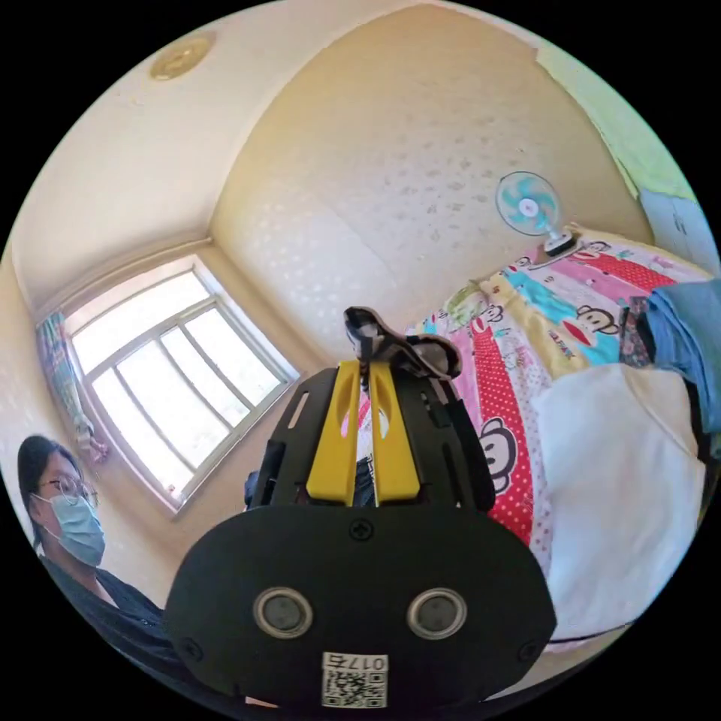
Q1. How far back from the lens is pixel (493, 469)? I need it in m.
A1. It's roughly 0.34 m from the lens.

Q2. How far is pixel (480, 429) from me, looking through this camera? I need it in m.
A2. The camera is 0.44 m from pixel (480, 429).

Q3. how far away is pixel (480, 429) from pixel (411, 310)
I need it in m.
A3. Looks like 1.18 m.

Q4. Pixel (311, 348): less than 1.2 m from camera?
A4. no

Q5. camera to pixel (411, 310) distance pls
I need it in m.
A5. About 1.47 m.

Q6. In terms of depth, which comes first from the camera: pixel (314, 434) or pixel (301, 321)?
A6. Pixel (314, 434) is closer.

Q7. How far into the scene is pixel (348, 243), counting from the camera? I need it in m.
A7. 1.35 m or so.

